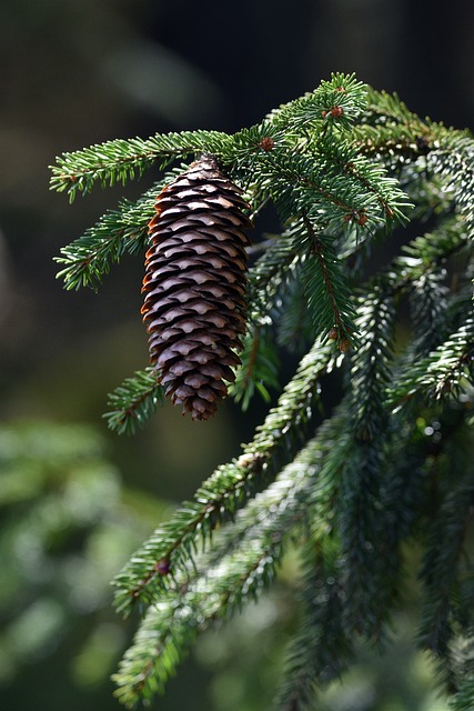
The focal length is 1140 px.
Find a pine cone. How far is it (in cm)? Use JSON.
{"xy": [197, 286], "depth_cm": 53.0}
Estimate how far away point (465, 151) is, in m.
0.589
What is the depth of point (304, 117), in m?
0.532
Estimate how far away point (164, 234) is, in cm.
53.5
